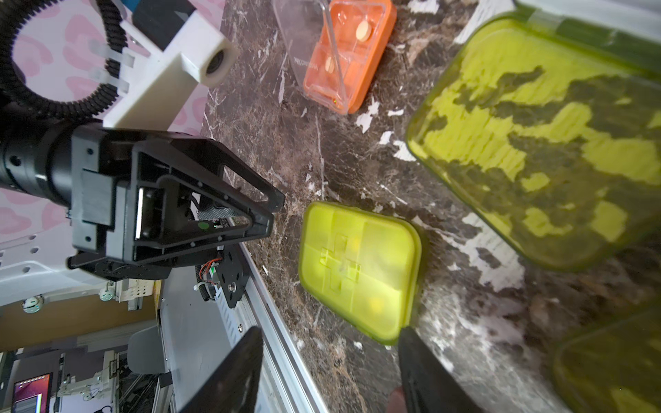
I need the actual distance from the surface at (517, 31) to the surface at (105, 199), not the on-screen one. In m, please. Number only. 0.216
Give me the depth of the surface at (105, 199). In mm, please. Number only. 121
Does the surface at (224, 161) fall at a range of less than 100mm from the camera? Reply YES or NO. NO.
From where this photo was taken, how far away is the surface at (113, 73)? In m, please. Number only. 0.147
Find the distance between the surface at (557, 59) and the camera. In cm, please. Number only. 9.8
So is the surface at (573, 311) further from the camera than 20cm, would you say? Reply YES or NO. NO.
